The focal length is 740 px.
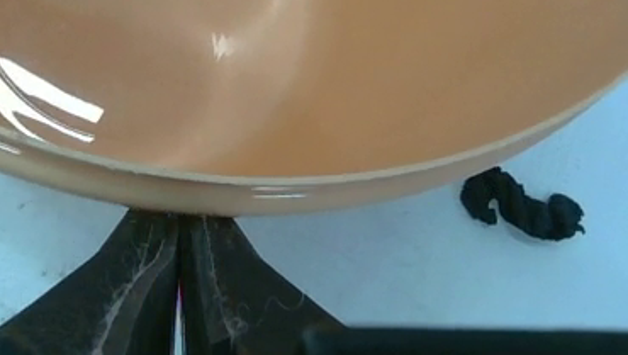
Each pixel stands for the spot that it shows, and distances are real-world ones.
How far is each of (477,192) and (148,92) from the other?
23.5 cm

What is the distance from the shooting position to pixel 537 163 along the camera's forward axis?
424 mm

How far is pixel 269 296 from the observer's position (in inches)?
3.61

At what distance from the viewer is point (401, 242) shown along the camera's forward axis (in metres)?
0.394

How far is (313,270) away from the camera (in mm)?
377

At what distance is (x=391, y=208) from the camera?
39.3 centimetres

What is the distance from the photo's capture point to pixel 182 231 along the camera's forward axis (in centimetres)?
11.7

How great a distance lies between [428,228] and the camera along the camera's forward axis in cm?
40.0

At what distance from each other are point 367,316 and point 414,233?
5.0cm

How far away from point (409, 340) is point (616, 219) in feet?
1.421

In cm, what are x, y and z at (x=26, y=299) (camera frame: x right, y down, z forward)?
(-13.3, 5.7, 32.9)

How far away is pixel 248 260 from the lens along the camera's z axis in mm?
104

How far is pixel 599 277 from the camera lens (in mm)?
432

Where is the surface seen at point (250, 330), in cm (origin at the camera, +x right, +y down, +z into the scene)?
(-0.7, 1.6, 8.0)

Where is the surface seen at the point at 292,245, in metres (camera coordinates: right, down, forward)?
(-0.012, 0.033, 0.375)
